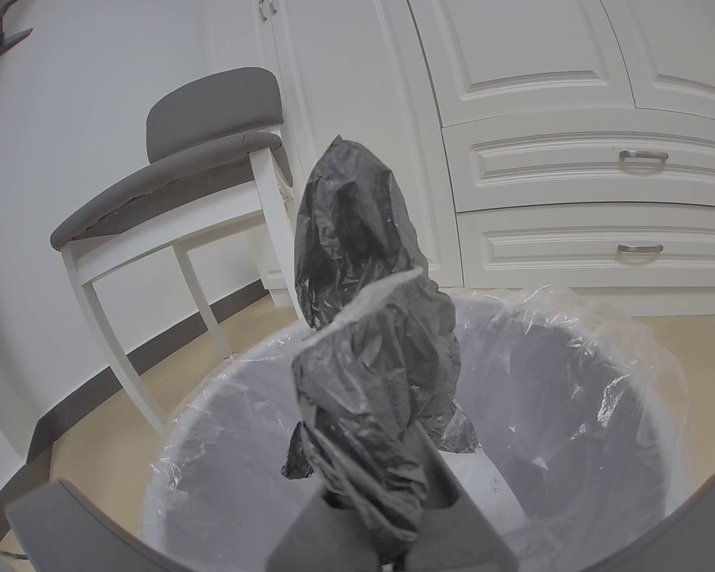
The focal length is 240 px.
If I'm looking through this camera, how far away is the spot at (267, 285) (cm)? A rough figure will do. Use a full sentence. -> The spot at (267, 285) is at a depth of 98 centimeters.
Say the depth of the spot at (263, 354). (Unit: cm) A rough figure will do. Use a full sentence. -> In camera coordinates, the spot at (263, 354) has a depth of 16 centimeters.
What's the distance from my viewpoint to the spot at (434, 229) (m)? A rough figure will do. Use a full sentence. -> Looking through the camera, the spot at (434, 229) is about 0.53 meters away.
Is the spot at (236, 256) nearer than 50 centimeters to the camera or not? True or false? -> false
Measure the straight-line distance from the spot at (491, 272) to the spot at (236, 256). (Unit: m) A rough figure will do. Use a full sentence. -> The vector from the spot at (491, 272) to the spot at (236, 256) has a length of 1.08 meters.
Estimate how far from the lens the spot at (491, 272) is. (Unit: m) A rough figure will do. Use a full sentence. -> The spot at (491, 272) has a depth from the camera of 0.49 meters.
